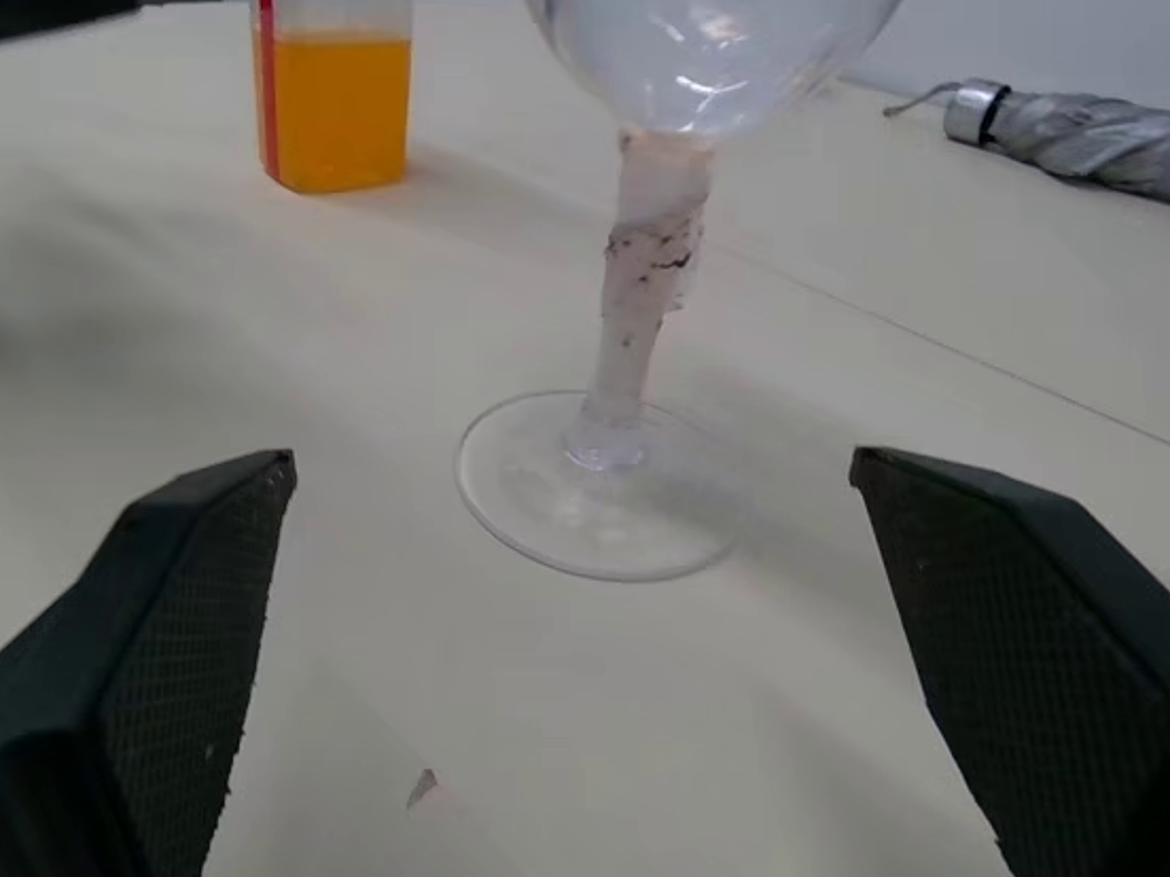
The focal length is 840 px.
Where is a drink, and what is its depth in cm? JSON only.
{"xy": [335, 132], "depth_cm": 32.9}
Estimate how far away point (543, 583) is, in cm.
16.9
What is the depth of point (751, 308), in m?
0.283
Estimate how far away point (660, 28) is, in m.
0.128
